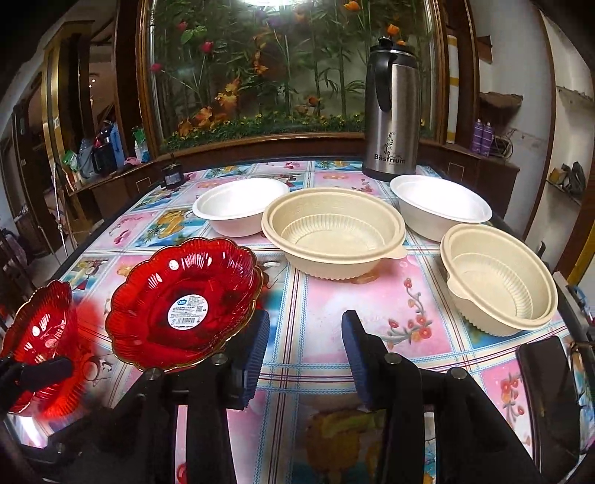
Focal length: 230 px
From the camera's view, does the large beige bowl at (x=331, y=238) sit to the right or to the left of the smaller beige bowl at (x=498, y=276)?
[A] left [B] right
[A]
Is the large beige bowl at (x=331, y=238) under 20 centimetres wide?
[A] Yes [B] No
[A]
I need the smaller beige bowl at (x=498, y=276) at the steel thermos jug. Do I move it left or right in the picture?
[A] right [B] left
[B]
